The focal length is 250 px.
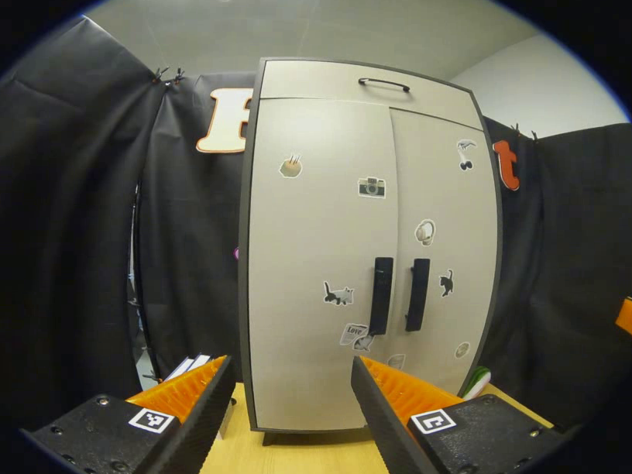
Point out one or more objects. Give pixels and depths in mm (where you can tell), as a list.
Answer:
- light wooden tabletop [297,473]
- single thin bar handle [383,84]: 412 mm

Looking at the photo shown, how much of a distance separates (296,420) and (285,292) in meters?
0.341

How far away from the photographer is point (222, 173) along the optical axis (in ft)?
2.317

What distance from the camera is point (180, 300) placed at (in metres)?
0.688

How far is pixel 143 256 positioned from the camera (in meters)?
0.639

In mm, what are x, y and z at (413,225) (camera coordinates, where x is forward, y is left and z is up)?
(395, -164, 23)

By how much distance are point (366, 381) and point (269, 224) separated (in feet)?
1.031

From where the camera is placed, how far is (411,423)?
0.063 metres

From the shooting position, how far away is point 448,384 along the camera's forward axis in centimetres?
38.9

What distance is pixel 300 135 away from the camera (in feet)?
1.291

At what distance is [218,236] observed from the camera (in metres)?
0.718

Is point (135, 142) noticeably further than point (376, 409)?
Yes

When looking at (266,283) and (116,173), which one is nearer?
(266,283)

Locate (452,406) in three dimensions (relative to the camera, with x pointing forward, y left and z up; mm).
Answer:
(66, -58, -75)

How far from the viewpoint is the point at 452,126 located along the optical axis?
40.9 centimetres

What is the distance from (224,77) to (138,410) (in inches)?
40.54

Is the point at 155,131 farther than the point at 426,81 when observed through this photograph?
Yes

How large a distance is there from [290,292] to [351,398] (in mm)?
284
